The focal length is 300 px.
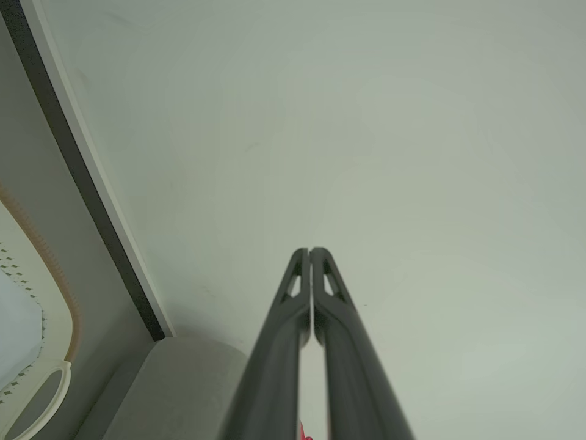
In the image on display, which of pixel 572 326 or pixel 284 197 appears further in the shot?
pixel 572 326

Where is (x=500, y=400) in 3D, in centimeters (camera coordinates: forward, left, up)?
(88.1, -66.6, -57.8)

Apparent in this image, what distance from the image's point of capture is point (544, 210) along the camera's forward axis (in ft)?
1.85

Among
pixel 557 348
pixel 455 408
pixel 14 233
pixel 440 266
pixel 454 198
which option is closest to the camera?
pixel 14 233

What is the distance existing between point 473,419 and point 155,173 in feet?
4.06

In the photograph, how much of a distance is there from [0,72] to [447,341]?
1086 mm

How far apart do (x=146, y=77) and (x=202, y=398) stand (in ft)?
1.95

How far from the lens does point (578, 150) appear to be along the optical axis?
1.648 feet

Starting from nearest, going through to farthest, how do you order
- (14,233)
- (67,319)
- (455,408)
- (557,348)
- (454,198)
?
(14,233), (67,319), (454,198), (557,348), (455,408)

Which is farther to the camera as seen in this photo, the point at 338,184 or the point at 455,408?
the point at 455,408

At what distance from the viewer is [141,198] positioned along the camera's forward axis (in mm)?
626

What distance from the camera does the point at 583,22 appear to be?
41.3 centimetres

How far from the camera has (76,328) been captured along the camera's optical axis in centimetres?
42.4

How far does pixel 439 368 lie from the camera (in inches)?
32.63

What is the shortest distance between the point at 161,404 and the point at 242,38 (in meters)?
0.67

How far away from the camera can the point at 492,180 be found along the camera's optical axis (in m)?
0.55

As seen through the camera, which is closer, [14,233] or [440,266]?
[14,233]

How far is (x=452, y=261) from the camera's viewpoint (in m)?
0.65

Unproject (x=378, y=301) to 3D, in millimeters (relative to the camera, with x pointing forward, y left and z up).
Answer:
(721, -211, -202)

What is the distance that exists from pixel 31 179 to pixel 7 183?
43mm

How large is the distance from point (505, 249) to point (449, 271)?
0.12 metres

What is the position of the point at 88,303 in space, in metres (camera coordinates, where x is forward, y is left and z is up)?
(0.635, 0.438, -0.178)

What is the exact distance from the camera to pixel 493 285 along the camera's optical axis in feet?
2.19
